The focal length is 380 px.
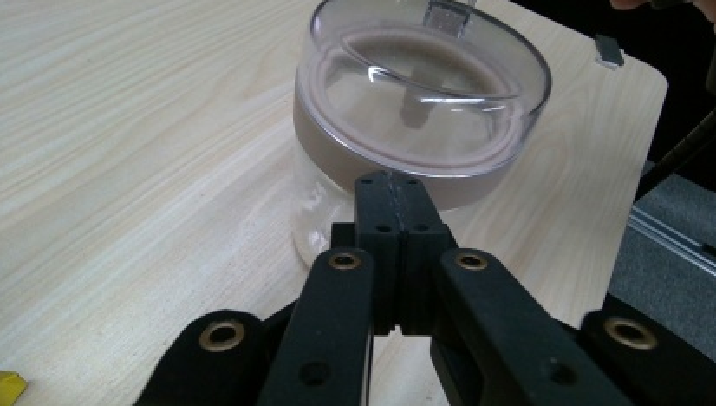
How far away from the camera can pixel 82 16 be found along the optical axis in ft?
0.893

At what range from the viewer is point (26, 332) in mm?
149

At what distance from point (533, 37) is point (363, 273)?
1.202 feet

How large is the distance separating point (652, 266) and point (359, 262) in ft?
3.943

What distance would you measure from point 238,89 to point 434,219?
20.7 centimetres

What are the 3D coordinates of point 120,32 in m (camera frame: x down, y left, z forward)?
(-0.123, 0.171, 0.269)

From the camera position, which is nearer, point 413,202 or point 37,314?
point 413,202

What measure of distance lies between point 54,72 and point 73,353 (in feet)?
0.607

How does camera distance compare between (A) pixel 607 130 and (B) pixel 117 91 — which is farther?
(A) pixel 607 130

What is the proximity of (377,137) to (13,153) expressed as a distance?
0.686 ft

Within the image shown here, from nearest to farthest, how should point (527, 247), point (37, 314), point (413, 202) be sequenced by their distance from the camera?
point (413, 202)
point (37, 314)
point (527, 247)

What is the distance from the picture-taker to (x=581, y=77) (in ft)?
1.066

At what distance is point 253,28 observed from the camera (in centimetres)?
29.6

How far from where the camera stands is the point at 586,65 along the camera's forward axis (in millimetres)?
338

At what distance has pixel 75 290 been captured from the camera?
0.529 ft

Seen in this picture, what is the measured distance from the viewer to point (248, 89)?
0.252 m

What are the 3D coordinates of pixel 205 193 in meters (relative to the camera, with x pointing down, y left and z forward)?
(-0.005, 0.081, 0.200)

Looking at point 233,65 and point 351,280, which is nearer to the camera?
point 351,280

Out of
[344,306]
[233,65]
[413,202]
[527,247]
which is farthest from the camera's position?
[233,65]

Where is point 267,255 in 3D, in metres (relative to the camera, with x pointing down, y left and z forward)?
(0.026, 0.044, 0.185)

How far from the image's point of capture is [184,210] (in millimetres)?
192

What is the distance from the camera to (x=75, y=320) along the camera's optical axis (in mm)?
154

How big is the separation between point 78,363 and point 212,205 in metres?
0.086
